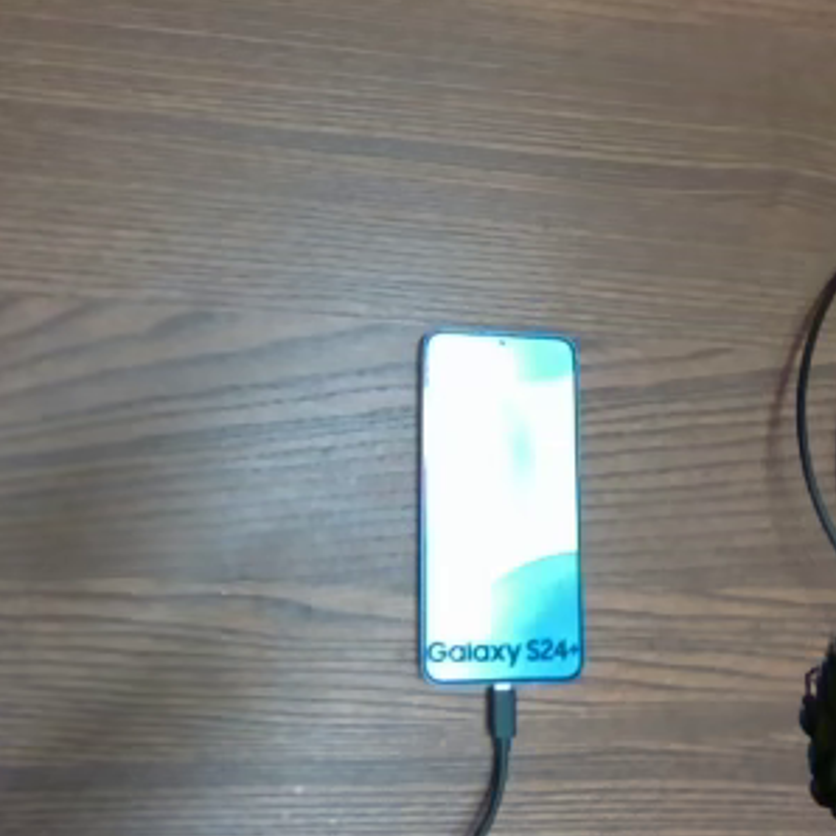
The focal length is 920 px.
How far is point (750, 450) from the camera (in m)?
0.459
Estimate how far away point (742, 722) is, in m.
0.431
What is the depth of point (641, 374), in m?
0.453
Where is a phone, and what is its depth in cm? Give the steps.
Pixel: (497, 377)
Endpoints: (500, 335), (500, 680)
Span in the image = 680 - 335 = 345 px
Actual span ~ 15.5 cm
Distance = focal length * actual span / span in the image = 920 * 15.5 / 345 = 41.3 cm
